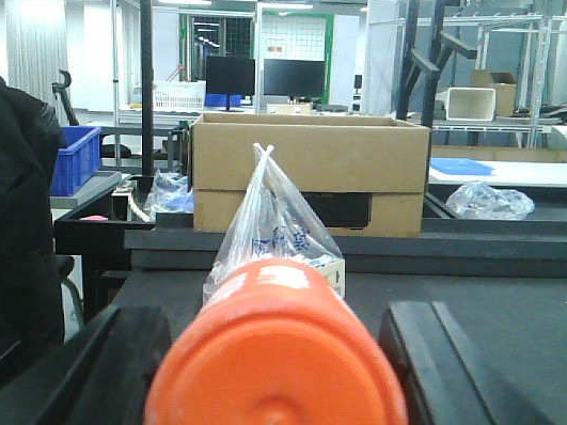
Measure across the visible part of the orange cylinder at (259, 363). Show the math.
True size: about 3.5 cm
Opposite edges: (162, 363), (388, 363)
Size in pixels = 388 - 162 = 226 px
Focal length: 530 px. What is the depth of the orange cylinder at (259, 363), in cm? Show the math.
Depth = focal length * true size / size in pixels = 530 * 3.5 / 226 = 8.2 cm
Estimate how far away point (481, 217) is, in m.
1.615
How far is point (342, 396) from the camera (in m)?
0.079
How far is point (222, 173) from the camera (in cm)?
95.1
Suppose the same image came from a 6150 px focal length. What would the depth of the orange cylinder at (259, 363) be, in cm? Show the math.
Depth = focal length * true size / size in pixels = 6150 * 3.5 / 226 = 95.2 cm
